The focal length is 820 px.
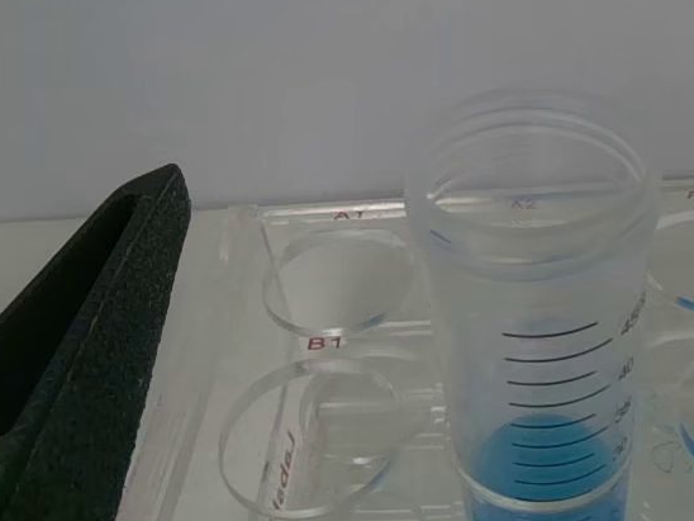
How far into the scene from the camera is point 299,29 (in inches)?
10.22

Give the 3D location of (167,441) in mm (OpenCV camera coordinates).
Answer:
(-52, 53, 254)

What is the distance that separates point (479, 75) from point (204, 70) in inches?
3.58

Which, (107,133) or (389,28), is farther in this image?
(107,133)

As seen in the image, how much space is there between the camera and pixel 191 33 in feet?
0.871

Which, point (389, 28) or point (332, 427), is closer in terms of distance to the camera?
point (332, 427)

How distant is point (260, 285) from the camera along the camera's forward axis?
27.7cm

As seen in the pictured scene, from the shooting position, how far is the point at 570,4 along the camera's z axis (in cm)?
24.1

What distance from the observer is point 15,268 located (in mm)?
312

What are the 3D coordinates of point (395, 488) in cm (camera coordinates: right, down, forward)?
(1.3, 5.7, 21.0)

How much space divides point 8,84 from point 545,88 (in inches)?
7.15

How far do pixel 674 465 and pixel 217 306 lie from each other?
0.160m

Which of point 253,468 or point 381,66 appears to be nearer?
point 253,468

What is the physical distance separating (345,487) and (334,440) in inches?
0.59

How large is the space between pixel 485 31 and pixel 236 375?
0.131 metres

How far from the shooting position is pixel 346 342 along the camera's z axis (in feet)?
0.821

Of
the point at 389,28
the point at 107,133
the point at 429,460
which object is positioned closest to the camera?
the point at 429,460

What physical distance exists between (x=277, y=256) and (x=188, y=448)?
7.0 cm

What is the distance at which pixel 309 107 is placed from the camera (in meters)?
0.280

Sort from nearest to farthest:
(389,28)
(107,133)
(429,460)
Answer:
(429,460)
(389,28)
(107,133)

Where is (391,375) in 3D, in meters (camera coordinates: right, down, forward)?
(0.014, 0.033, 0.237)

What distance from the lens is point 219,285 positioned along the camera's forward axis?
0.932 ft

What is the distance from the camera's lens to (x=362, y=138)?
28.5cm
